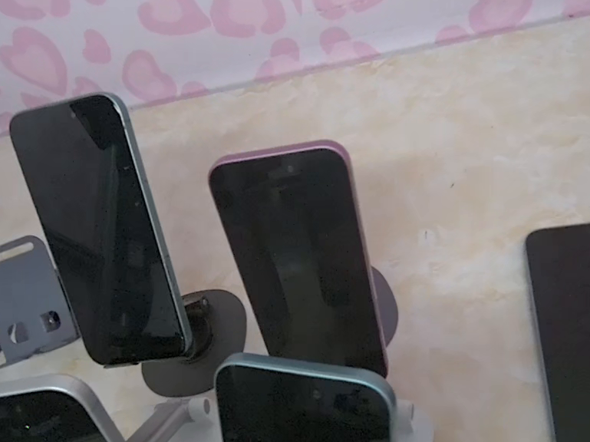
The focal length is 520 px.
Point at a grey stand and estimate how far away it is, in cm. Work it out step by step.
Position in the image: (17, 277)
Endpoints: (1, 244), (40, 353)
Size in the image = √((40 - 1)² + (353 - 244)²) = 116 px
Physical size ≈ 8.4 cm
Depth = focal length × physical size / size in the image = 520 × 8.4 / 116 = 37.7 cm
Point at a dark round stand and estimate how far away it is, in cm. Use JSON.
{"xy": [216, 312], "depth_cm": 39.0}
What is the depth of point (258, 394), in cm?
19.4
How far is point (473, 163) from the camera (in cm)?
40.4
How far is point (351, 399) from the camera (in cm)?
18.1
